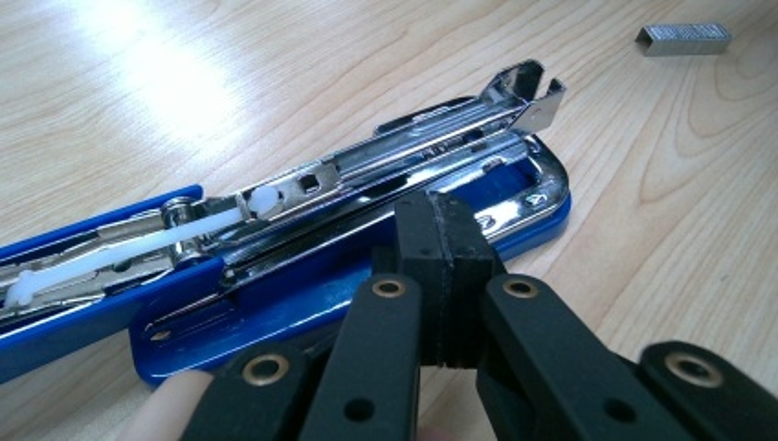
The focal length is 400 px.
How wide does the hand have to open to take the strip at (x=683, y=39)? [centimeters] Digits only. 1.3
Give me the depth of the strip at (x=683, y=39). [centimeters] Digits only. 17.8
